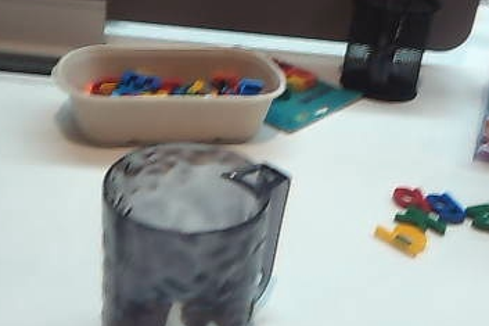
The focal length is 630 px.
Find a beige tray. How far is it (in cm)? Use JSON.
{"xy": [108, 119], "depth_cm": 48.3}
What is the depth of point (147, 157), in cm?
31.0
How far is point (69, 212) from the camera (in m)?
0.416
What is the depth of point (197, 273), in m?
0.260
